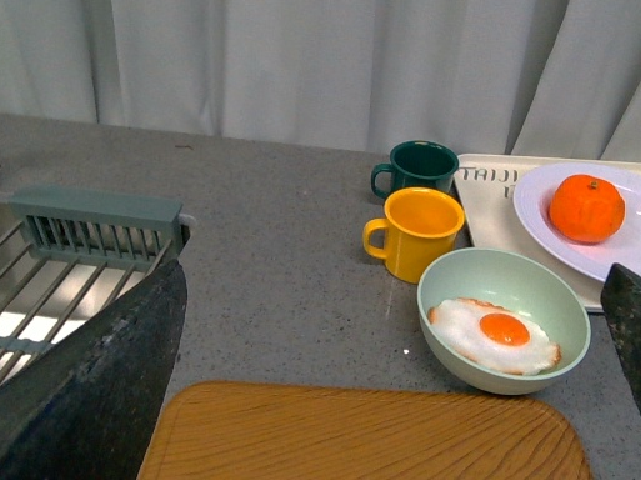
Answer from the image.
Input: depth from camera for the fried egg
Reply in plain English.
Output: The picture puts the fried egg at a depth of 40.6 centimeters.
Input: Where does the fried egg lie vertically with respect to the gripper's line of approach, according to the wrist camera? Reply in plain English.
Output: For the arm to point straight at the fried egg, its up/down shift in the gripper's own frame is 24.0 centimeters down.
Input: What is the lateral distance, with direction, from the gripper tips to the fried egg? Reply in plain English.
Output: The sideways correction needed to align the end effector with the fried egg is 11.0 centimeters to the right.
